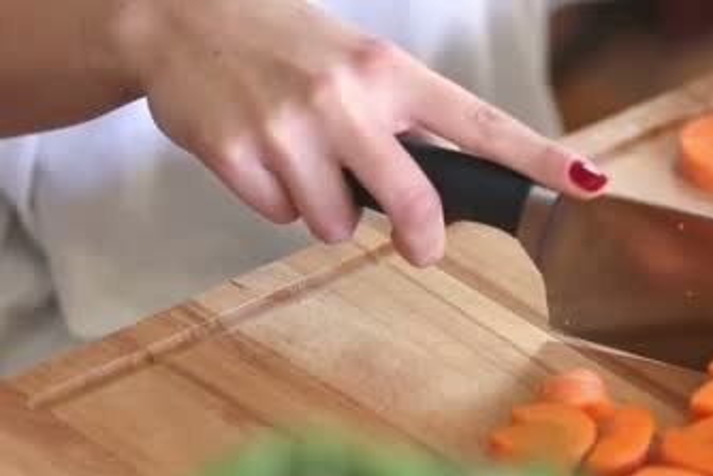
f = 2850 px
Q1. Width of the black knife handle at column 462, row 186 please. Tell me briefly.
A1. Approximately 2.5 cm.

